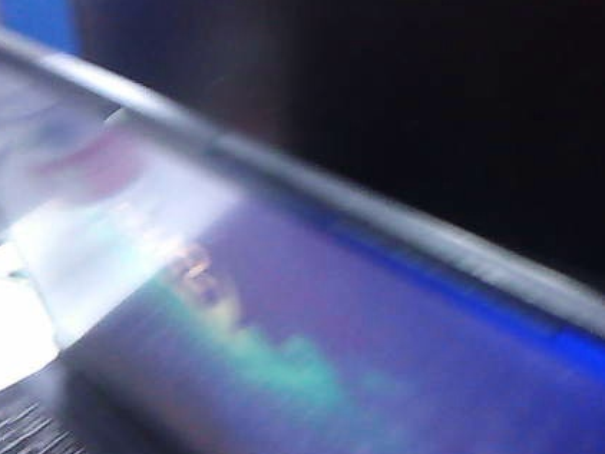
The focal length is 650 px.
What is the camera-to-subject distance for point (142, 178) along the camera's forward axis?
0.227 metres

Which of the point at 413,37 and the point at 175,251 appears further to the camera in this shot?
the point at 413,37

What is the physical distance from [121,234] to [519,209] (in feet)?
0.610

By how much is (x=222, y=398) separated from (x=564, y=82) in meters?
0.201

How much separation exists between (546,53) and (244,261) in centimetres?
16.4

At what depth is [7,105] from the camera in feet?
0.861

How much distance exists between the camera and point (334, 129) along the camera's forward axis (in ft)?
1.210

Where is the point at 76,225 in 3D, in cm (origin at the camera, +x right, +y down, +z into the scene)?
(-9.8, -0.1, 28.9)

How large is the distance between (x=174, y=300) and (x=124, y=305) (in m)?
0.050

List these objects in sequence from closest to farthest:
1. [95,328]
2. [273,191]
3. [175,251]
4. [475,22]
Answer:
[273,191]
[175,251]
[475,22]
[95,328]

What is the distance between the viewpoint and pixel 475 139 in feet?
1.031

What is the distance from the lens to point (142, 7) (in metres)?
0.431

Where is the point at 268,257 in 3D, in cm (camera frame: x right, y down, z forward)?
(-1.0, 0.9, 20.1)

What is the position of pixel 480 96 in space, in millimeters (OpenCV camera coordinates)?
(84, -62, 303)

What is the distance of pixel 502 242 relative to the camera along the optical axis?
0.329 metres

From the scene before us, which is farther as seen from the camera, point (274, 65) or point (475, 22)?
point (274, 65)

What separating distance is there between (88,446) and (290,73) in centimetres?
23.9

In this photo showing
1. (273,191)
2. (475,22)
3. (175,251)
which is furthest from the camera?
(475,22)

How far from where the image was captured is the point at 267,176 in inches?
7.03

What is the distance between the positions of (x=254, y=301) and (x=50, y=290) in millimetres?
185

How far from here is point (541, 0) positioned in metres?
0.268

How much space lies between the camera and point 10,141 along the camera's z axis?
11.04 inches

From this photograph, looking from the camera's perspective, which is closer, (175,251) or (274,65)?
(175,251)
